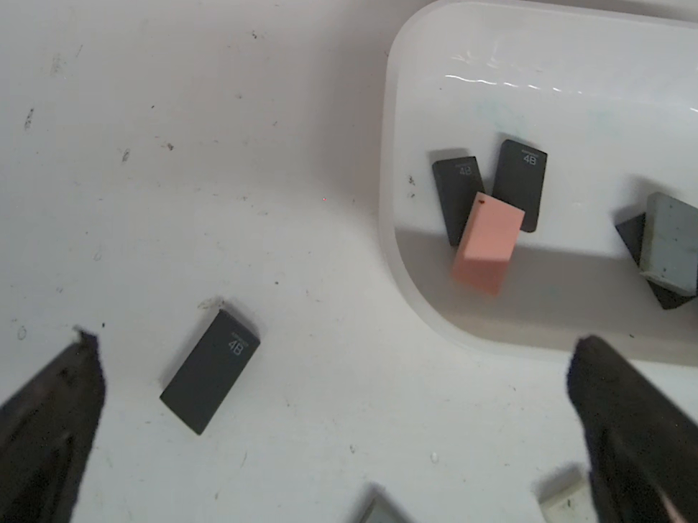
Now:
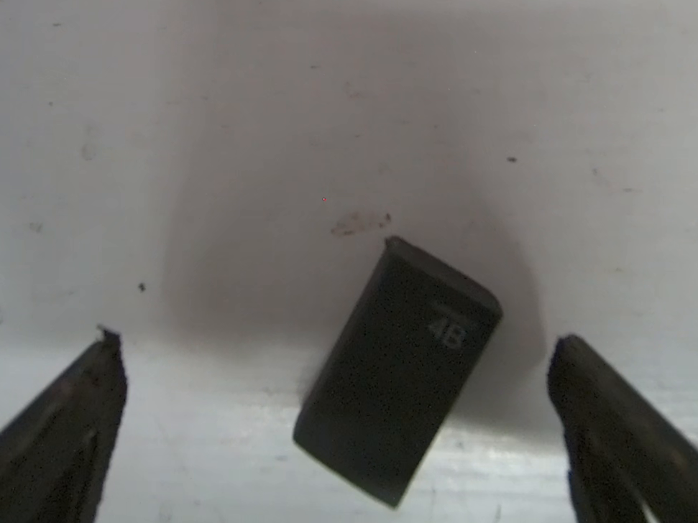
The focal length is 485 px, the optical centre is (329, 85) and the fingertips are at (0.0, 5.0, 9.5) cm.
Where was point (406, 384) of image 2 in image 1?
[214, 373]
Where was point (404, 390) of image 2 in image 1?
[213, 376]
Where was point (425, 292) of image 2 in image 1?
[229, 328]
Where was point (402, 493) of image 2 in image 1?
[204, 427]
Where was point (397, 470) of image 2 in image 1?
[204, 416]
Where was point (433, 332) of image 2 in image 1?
[229, 347]
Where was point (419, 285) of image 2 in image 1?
[227, 324]
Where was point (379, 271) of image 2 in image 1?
[213, 322]
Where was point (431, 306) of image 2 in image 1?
[231, 334]
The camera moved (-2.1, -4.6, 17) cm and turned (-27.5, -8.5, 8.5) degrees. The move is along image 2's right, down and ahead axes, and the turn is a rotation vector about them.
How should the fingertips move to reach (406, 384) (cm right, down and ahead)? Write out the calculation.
Match in image 1: (214, 373)
Lens distortion: small
With the camera's turn undone = (214, 373) rotated by (27.5, 8.5, -8.5) degrees = (321, 116)
Disparity in y = 116 - 384 = -268 px
Pixels from centre = 116 - 85 = 31 px
Depth = (focal length * move down - pixels from centre * move ahead) / disparity = (485 * (-4.6) - 31 * 17) / (-268) = (-2231 - 527) / (-268) = -2758 / (-268) = 10.3 cm
Right of the camera ≈ 1.6 cm
Down from the camera ≈ 6.0 cm
Offset = (right, down, depth) - fingertips = (1.6, 6.0, 10.3) - (0.0, 5.0, 9.5) = (1.6, 1.0, 0.8) cm
Between the fingers? maybe
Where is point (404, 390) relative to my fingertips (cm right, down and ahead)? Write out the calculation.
Match in image 1: (213, 376)
Lens distortion: small
With the camera's turn undone = (213, 376) rotated by (27.5, 8.5, -8.5) degrees = (320, 119)
Disparity in y = 119 - 390 = -271 px
Pixels from centre = 119 - 85 = 34 px
Depth = (focal length * move down - pixels from centre * move ahead) / disparity = (485 * (-4.6) - 34 * 17) / (-271) = (-2231 - 578) / (-271) = -2809 / (-271) = 10.4 cm
Right of the camera ≈ 1.6 cm
Down from the camera ≈ 6.1 cm
Offset = (right, down, depth) - fingertips = (1.6, 6.1, 10.4) - (0.0, 5.0, 9.5) = (1.6, 1.1, 0.9) cm
Between the fingers? maybe
